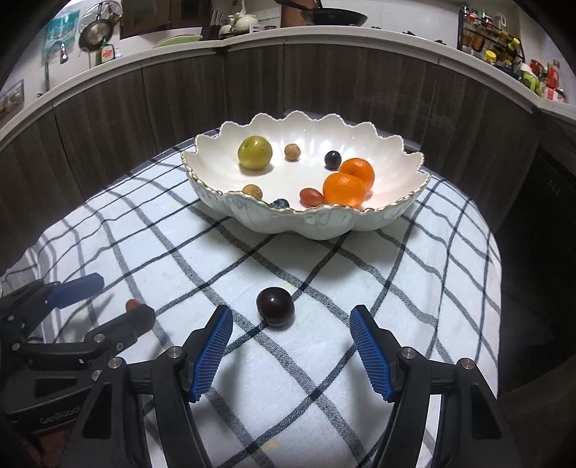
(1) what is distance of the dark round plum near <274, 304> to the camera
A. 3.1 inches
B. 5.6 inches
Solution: B
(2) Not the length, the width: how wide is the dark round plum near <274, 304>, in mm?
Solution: 24 millimeters
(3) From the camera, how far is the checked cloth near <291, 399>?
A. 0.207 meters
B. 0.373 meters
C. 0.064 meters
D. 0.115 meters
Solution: D
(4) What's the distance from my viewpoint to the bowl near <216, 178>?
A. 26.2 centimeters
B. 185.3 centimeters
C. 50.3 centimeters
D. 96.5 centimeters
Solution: A
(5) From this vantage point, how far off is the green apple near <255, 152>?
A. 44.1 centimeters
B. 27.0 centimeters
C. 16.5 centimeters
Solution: B
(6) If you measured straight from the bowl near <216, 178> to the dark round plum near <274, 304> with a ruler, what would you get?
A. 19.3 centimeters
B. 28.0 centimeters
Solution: A
